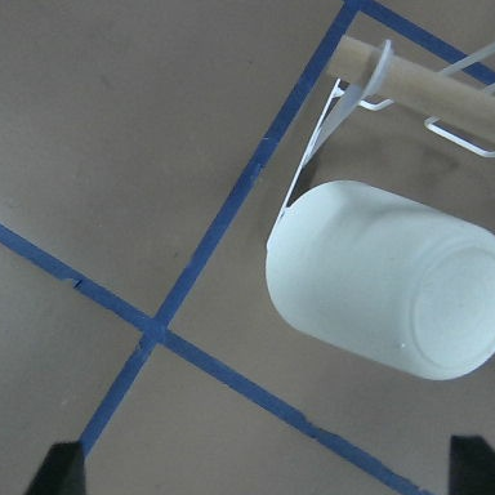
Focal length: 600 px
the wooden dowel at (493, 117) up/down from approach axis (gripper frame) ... 9.4 centimeters up
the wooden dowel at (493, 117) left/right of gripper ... right
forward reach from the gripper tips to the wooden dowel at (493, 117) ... 5.1 centimeters
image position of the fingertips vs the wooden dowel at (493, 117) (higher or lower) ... lower
